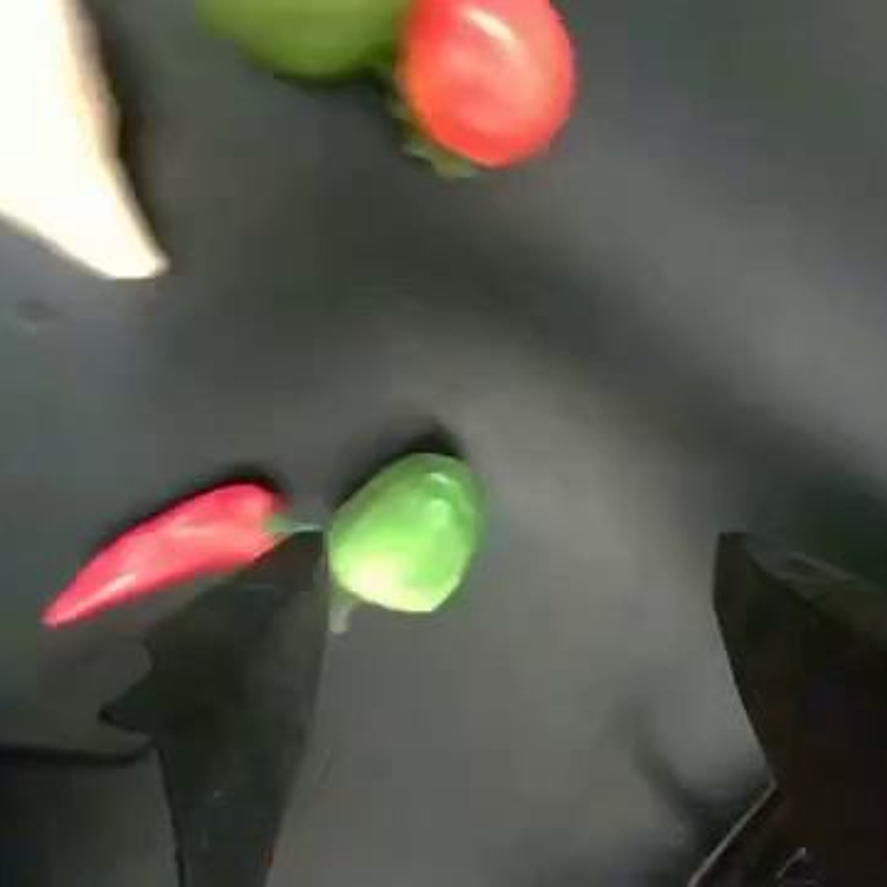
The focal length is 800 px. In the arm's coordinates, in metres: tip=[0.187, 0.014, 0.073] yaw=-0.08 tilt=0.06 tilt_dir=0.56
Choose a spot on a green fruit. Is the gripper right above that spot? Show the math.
Green fruit: at (407, 526)
Where the gripper would land: (495, 409)
Gap right in the picture ~ -0.020 m
Gap up in the picture ~ -0.019 m
Picture right, in the arm's axes = (cos(yaw), sin(yaw)) = (cos(-0.08), sin(-0.08)) = (0.997, -0.080)
Picture up, in the arm's axes = (-sin(yaw), cos(yaw)) = (0.080, 0.997)
Move = gap right * picture right + gap up * picture up = -0.020 * (0.997, -0.080) + (-0.019) * (0.080, 0.997) = (-0.021, -0.017) m
Target = tip + move = (0.187, 0.014) + (-0.021, -0.017) = (0.166, -0.003) m
Length of the move = sqrt((-0.021)**2 + (-0.017)**2) = 0.027 m
Lined up (within 0.02 m)? 0.027 >= 0.02, so no
